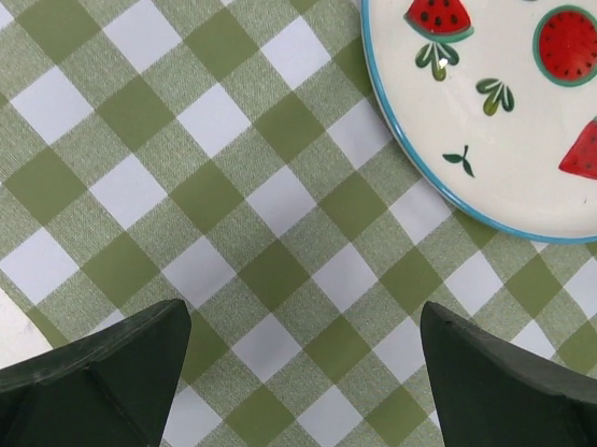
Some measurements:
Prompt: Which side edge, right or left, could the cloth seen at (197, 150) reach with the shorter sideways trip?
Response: left

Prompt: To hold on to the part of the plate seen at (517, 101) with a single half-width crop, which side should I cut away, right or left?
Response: left

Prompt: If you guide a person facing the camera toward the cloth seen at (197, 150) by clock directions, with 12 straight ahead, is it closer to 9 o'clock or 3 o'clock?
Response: 3 o'clock

